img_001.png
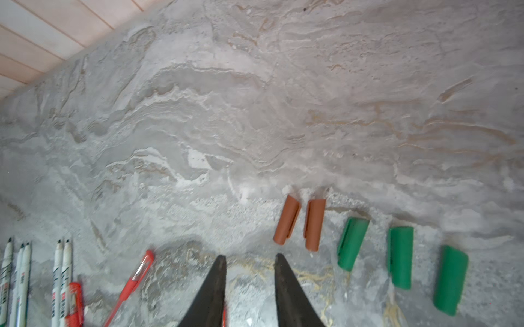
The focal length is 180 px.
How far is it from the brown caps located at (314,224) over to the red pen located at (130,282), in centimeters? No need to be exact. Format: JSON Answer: {"value_cm": 23}
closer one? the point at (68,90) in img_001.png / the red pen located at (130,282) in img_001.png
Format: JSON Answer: {"value": "red pen located at (130,282) in img_001.png"}
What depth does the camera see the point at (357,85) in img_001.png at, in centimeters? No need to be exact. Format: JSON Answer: {"value_cm": 17}
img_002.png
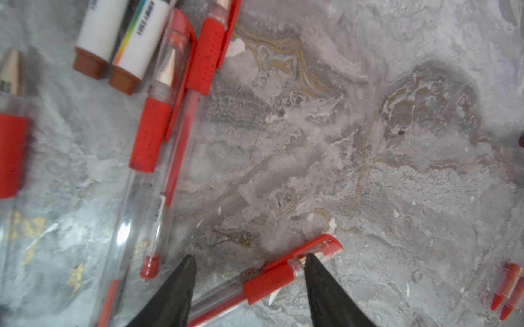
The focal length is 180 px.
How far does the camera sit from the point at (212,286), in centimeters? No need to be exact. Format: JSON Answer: {"value_cm": 10}
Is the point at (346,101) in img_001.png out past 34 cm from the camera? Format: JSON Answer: {"value": false}
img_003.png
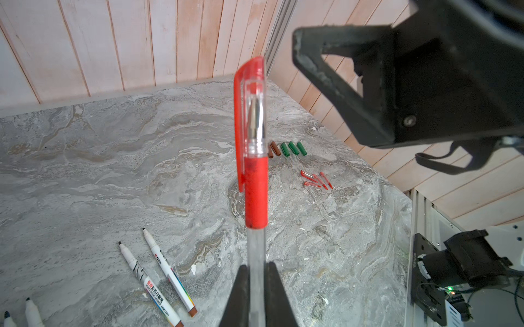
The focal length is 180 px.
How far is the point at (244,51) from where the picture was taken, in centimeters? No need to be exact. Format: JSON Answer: {"value_cm": 64}
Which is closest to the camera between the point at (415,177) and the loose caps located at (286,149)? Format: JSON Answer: {"value": "loose caps located at (286,149)"}
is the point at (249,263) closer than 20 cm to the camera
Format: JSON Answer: {"value": true}
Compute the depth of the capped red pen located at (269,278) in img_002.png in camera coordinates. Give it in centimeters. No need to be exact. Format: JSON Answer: {"value_cm": 11}
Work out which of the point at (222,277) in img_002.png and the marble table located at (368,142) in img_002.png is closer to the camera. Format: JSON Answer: {"value": "point at (222,277) in img_002.png"}
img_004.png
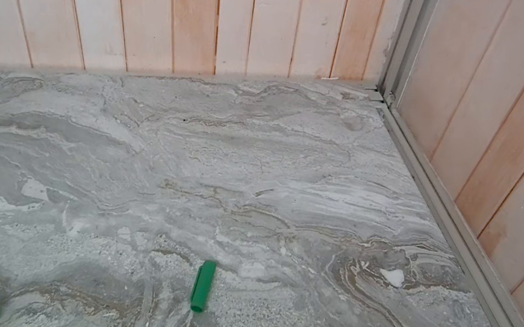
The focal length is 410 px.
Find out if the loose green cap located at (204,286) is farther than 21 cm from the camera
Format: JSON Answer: {"value": true}
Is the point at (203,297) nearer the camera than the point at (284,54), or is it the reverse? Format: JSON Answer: {"value": "point at (203,297)"}
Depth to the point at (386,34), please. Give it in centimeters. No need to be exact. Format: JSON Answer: {"value_cm": 60}
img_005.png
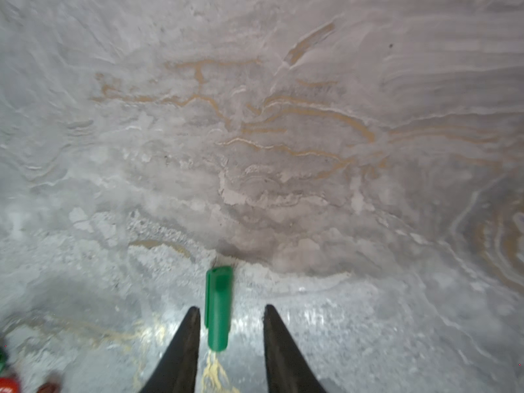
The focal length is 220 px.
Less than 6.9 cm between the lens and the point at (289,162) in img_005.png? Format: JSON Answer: {"value": false}
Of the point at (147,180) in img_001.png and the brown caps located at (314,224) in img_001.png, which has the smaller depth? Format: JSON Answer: {"value": "brown caps located at (314,224) in img_001.png"}
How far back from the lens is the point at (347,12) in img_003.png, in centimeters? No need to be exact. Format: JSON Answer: {"value_cm": 56}
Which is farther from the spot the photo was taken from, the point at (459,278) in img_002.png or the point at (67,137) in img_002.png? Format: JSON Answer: {"value": "point at (459,278) in img_002.png"}
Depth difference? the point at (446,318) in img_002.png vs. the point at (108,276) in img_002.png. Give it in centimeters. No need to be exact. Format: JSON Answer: {"value_cm": 8}
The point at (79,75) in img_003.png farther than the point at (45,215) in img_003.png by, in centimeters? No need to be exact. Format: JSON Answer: {"value_cm": 12}
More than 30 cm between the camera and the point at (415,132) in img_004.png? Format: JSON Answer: {"value": true}
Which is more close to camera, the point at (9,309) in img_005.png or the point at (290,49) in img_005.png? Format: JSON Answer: {"value": "point at (290,49) in img_005.png"}
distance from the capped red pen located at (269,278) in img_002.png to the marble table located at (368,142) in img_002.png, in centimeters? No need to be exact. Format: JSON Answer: {"value_cm": 11}
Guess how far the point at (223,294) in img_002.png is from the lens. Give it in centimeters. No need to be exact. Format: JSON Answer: {"value_cm": 10}
